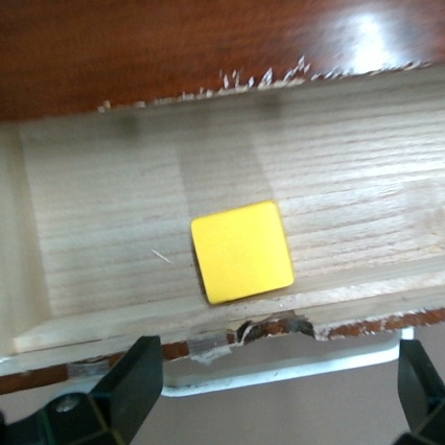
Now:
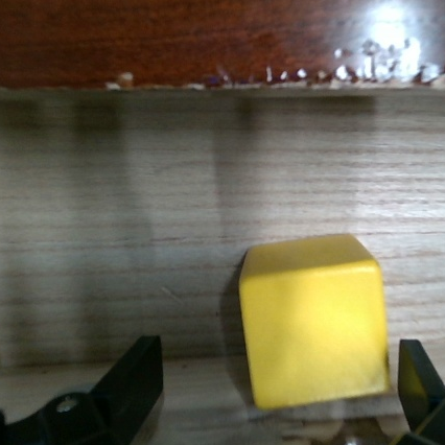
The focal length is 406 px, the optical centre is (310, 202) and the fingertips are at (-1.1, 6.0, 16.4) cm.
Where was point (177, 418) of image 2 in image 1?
[164, 321]
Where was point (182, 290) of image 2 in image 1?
[166, 251]
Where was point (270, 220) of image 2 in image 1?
[219, 197]
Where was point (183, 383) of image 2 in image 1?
[169, 306]
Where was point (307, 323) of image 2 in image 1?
[234, 244]
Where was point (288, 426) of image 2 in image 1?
[235, 318]
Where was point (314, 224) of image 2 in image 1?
[249, 195]
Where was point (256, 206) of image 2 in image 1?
[209, 188]
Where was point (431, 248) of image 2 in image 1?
[333, 203]
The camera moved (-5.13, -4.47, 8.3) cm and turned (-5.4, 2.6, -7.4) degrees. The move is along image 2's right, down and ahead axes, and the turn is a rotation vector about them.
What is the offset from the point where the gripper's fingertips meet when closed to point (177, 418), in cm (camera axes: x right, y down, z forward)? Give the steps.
In image 1: (164, 321)
Lens distortion: small
Corrected for the turn = (164, 321) rotated by (5.4, -2.6, 7.4) degrees = (134, 262)
Parallax in y = 262 − 418 = -156 px
Pixels from centre = 262 − 202 = 60 px
Depth = (focal length × move down − pixels from centre × move ahead) ÷ parallax = (406 × (-4.47) − 60 × 8.3) ÷ (-156) = (-1814.82 − 498) ÷ (-156) = -2312.82 ÷ (-156) = 14.8 cm
Right of the camera = (x − centre x) × depth ÷ focal length = (177 − 310) × 14.8 ÷ 406 = -4.8 cm
Down from the camera = (y − centre y) × depth ÷ focal length = (418 − 202) × 14.8 ÷ 406 = 7.9 cm
From the fingertips = (right, down, depth) − fingertips = (-4.8, 7.9, 14.8) − (-1.1, 6.0, 16.4) = (-3.7, 1.9, -1.6) cm
Would the fingertips close on that exact spot? maybe
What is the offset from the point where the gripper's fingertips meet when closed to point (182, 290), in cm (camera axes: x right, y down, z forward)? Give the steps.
In image 1: (166, 251)
Lens distortion: small
Corrected for the turn = (166, 251) rotated by (5.4, -2.6, 7.4) degrees = (143, 193)
Parallax in y = 193 − 290 = -97 px
Pixels from centre = 193 − 202 = -9 px
Depth = (focal length × move down − pixels from centre × move ahead) ÷ parallax = (406 × (-4.47) − (-9) × 8.3) ÷ (-97) = (-1814.82 − (-74.7)) ÷ (-97) = -1740.12 ÷ (-97) = 17.9 cm
Right of the camera = (x − centre x) × depth ÷ focal length = (182 − 310) × 17.9 ÷ 406 = -5.6 cm
Down from the camera = (y − centre y) × depth ÷ focal length = (290 − 202) × 17.9 ÷ 406 = 3.9 cm
From the fingertips = (right, down, depth) − fingertips = (-5.6, 3.9, 17.9) − (-1.1, 6.0, 16.4) = (-4.5, -2.1, 1.5) cm
Would the fingertips close on that exact spot? no
